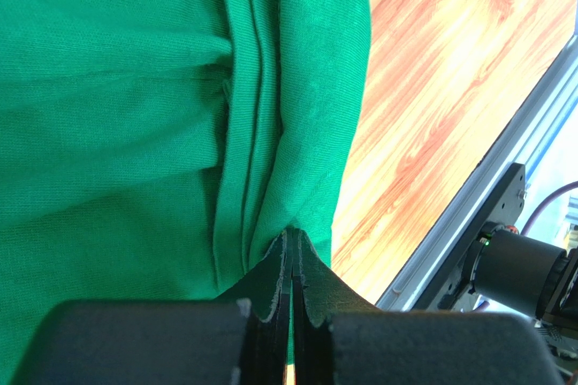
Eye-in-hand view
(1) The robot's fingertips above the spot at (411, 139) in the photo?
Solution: no
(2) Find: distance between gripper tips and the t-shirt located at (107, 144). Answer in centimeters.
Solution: 8.1 cm
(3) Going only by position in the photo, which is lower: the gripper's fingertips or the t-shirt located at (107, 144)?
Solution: the gripper's fingertips
